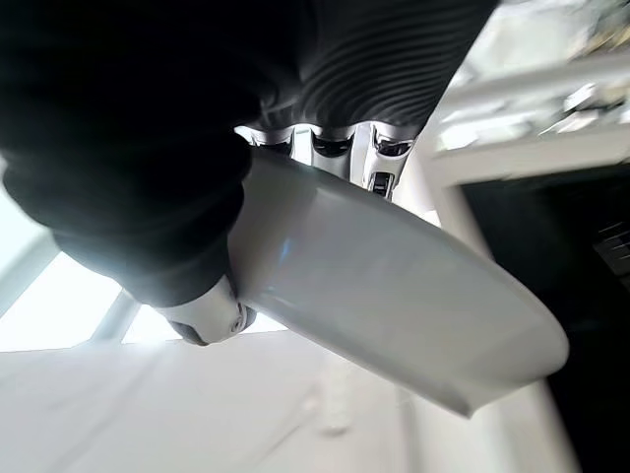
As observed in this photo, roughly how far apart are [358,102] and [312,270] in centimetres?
5.1

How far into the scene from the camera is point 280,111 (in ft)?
0.304

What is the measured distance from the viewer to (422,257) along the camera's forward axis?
93mm

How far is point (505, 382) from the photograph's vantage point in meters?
0.116

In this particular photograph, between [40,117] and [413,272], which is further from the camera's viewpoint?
[413,272]

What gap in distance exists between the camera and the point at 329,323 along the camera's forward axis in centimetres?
11.2

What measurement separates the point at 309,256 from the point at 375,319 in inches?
1.41

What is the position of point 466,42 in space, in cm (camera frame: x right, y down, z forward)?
(4.1, -5.1, 7.5)

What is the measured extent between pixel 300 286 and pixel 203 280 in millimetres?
36

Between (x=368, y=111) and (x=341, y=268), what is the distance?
1.84 inches

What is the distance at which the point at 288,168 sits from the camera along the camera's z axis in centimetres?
9.3

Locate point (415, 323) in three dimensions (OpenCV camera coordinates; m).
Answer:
(0.041, 0.025, 0.109)

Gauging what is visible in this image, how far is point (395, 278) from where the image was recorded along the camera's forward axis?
98 millimetres

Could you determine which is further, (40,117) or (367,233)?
(367,233)

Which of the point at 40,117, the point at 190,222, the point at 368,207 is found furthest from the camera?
the point at 368,207

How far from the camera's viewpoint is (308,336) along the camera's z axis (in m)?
0.115

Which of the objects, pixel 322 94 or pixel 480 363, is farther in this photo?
pixel 480 363

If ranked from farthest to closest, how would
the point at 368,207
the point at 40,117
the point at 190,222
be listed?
1. the point at 368,207
2. the point at 190,222
3. the point at 40,117

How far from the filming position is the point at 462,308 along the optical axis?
103 millimetres

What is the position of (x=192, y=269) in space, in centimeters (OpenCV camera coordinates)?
(-2.6, 0.4, 7.4)

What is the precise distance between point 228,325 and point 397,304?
2.29 inches

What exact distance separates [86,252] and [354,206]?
65 millimetres

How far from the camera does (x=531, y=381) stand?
11.7 centimetres
